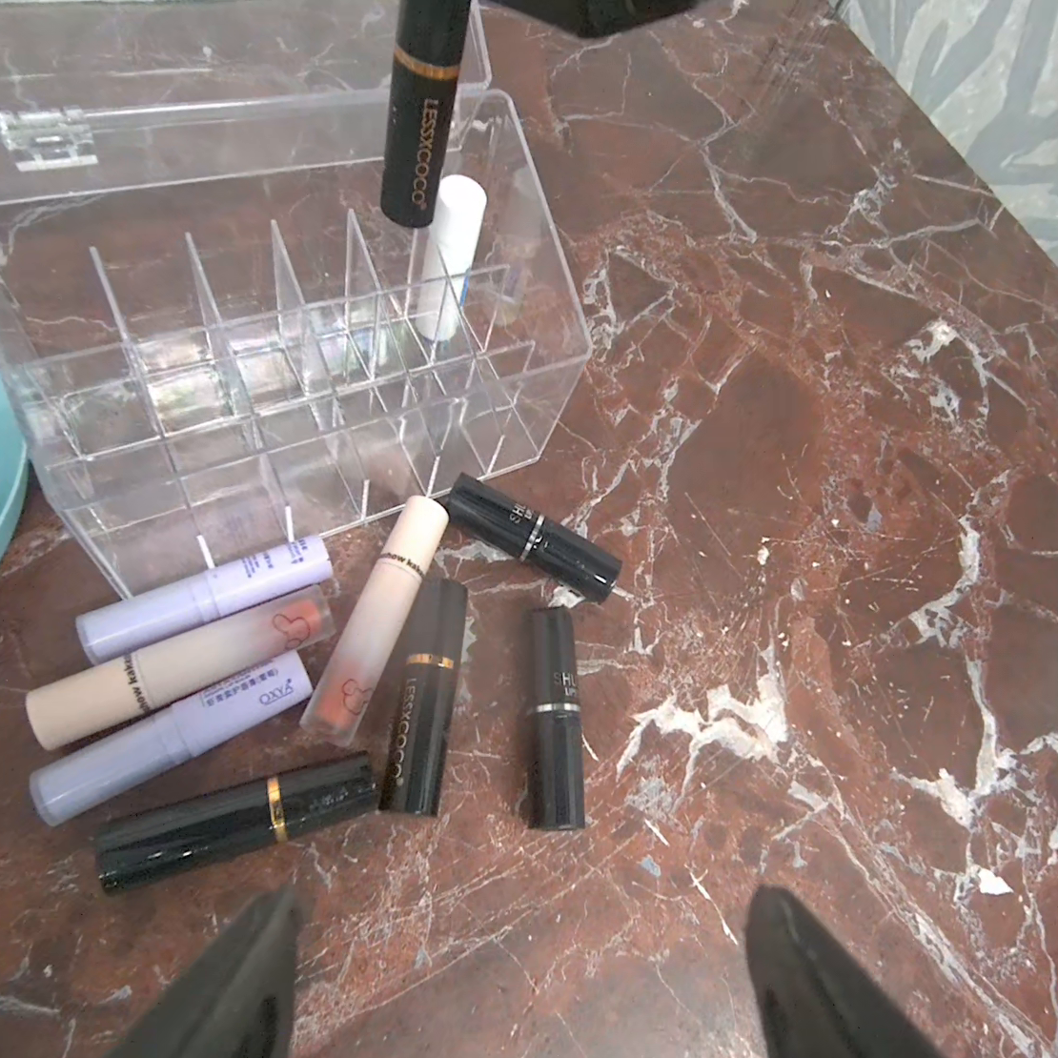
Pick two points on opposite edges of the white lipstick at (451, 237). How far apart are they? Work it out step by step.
Real size ≈ 7.0 cm
Edges: (428, 341), (465, 176)
Size in pixels = √((465 − 428)² + (341 − 176)²) = 169 px
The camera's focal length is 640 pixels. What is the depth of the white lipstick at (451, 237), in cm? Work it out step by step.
Depth = focal length × real size / size in pixels = 640 × 7.0 / 169 = 26.5 cm
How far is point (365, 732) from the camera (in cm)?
23.0
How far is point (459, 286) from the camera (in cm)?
28.2
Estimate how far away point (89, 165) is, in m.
0.185
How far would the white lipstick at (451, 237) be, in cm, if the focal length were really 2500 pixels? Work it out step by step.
Depth = focal length × real size / size in pixels = 2500 × 7.0 / 169 = 103.6 cm
